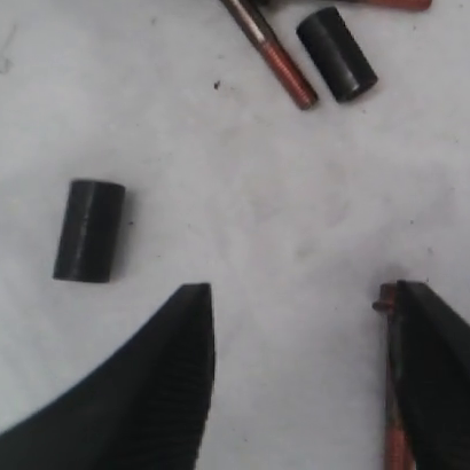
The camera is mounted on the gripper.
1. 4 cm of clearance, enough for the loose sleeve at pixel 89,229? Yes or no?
yes
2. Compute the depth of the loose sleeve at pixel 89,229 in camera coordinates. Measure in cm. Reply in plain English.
In camera coordinates, the loose sleeve at pixel 89,229 has a depth of 18.8 cm.
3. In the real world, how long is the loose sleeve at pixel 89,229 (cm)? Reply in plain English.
Judging from the image, the loose sleeve at pixel 89,229 is about 3.3 cm long.
